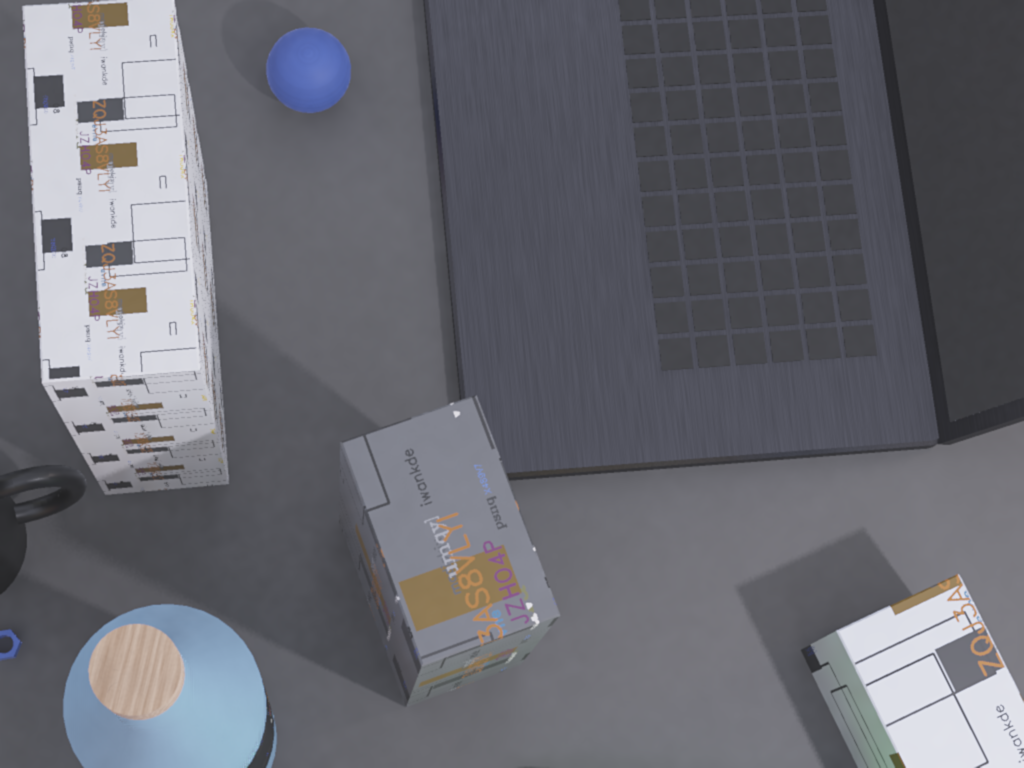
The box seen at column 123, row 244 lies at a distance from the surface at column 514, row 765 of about 33.4 centimetres.
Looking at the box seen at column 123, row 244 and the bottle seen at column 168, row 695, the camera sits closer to the bottle.
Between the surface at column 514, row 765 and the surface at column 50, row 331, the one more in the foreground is the surface at column 50, row 331.
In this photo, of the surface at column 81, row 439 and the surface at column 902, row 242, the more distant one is the surface at column 902, row 242.
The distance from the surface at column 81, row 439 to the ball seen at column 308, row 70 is 24.1 centimetres.
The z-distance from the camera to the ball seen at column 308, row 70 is 98.7 centimetres.
